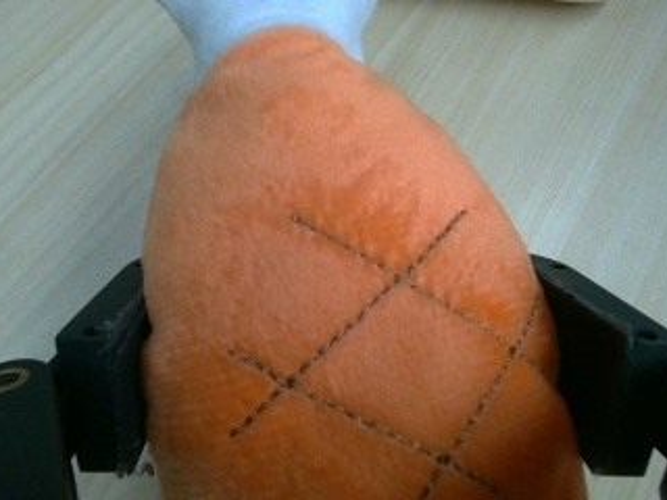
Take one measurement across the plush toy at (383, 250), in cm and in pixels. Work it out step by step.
Physical span ≈ 6.4 cm
Endpoints: (146, 250), (526, 250)
Apparent span = 526 - 146 = 380 px
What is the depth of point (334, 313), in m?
0.065
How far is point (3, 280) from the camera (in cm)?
13.4
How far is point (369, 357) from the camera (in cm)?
6.4
